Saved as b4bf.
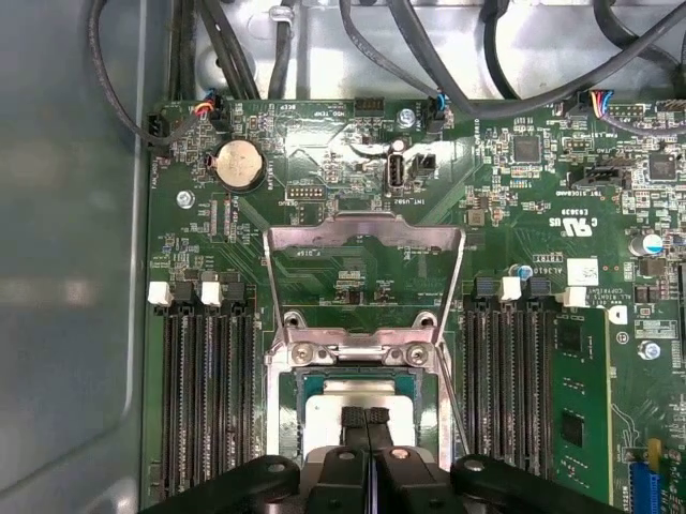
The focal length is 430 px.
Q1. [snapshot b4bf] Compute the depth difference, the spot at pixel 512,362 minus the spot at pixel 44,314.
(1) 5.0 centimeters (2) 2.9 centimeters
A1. 1

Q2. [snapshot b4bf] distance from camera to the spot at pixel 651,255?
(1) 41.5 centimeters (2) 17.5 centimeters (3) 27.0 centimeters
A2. 2

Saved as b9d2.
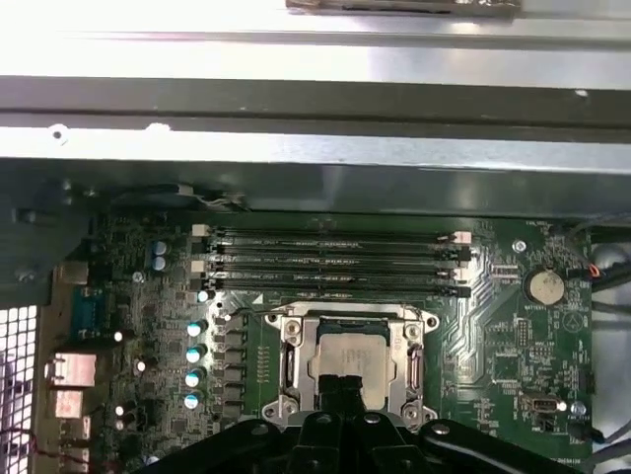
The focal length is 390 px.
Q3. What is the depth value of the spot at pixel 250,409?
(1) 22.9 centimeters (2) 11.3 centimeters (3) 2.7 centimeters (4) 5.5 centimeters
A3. 1

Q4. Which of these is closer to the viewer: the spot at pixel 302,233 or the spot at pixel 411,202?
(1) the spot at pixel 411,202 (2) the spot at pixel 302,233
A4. 1

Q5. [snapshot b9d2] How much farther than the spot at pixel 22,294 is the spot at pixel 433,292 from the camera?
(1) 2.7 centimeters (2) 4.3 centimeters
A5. 2

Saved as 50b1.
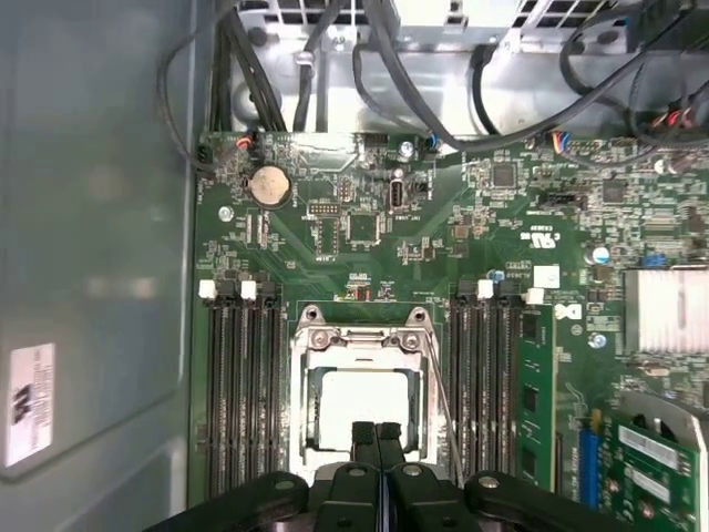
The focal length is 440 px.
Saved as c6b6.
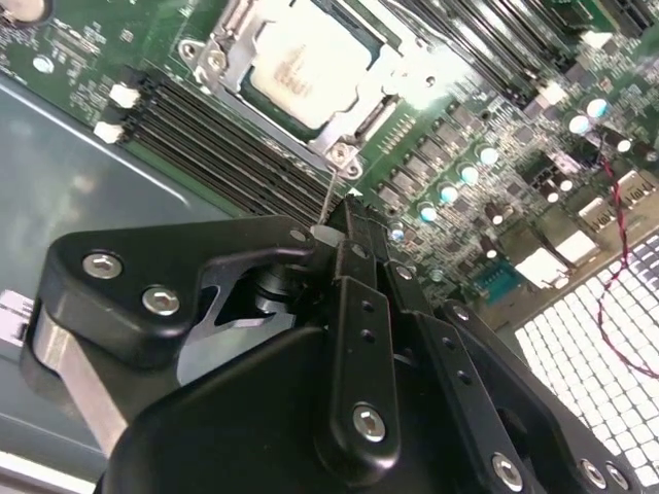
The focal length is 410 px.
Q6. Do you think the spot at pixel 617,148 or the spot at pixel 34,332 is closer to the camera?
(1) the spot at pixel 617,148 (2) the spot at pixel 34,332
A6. 2

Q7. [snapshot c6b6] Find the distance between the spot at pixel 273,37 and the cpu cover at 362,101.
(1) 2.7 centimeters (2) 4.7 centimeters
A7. 2

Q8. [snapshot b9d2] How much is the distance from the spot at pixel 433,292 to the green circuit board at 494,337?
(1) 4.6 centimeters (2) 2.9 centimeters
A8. 1

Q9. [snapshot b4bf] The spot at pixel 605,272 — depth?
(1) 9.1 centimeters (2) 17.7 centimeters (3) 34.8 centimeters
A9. 2

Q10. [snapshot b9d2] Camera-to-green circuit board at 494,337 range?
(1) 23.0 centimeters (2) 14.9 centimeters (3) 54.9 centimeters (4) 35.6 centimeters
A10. 1

